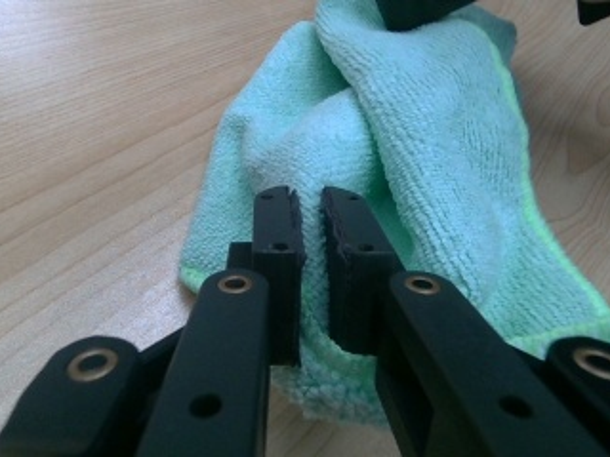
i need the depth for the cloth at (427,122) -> Approximately 5.2in.
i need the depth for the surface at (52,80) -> Approximately 6.3in.
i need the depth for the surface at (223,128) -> Approximately 6.6in.
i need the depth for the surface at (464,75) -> Approximately 6.2in.
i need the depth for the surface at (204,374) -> Approximately 2.2in.
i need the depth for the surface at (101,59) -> Approximately 6.8in.
